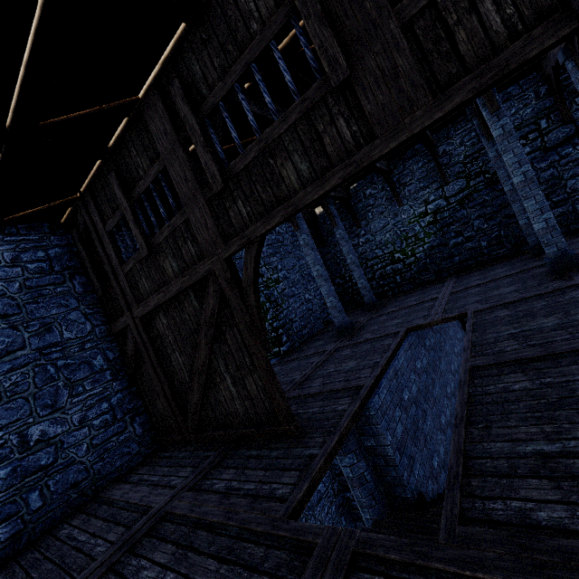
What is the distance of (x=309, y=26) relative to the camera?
115 inches

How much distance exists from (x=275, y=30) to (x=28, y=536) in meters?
8.54

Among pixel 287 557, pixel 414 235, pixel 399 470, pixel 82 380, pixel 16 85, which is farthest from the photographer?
pixel 414 235

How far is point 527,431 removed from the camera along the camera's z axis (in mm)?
2760

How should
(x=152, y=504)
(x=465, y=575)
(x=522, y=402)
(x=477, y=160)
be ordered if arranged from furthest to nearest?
(x=477, y=160) > (x=152, y=504) > (x=522, y=402) > (x=465, y=575)

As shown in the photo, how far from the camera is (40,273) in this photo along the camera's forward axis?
640cm

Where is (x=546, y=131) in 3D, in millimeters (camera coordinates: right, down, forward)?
(9467, -5807, 10648)

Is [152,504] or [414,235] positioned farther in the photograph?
[414,235]

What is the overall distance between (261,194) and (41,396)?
5.97m

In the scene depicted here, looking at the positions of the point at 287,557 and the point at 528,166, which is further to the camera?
the point at 528,166

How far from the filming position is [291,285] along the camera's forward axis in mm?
13477

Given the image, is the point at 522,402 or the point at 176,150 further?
the point at 176,150

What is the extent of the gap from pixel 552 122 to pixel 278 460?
14411 millimetres

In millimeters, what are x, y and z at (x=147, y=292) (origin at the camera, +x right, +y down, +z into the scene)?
(-2816, 63, 5758)

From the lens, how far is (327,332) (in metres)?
12.3

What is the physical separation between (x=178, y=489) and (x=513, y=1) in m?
6.68

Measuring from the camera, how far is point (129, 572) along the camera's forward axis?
3225 millimetres

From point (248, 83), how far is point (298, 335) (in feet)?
30.6

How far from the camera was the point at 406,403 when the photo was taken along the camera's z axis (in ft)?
19.5

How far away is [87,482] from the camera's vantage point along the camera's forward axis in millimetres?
5797

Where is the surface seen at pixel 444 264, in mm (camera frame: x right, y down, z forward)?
(7101, -1139, 13250)

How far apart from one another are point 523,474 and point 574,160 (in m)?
12.7

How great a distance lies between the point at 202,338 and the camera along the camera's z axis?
5.10 meters
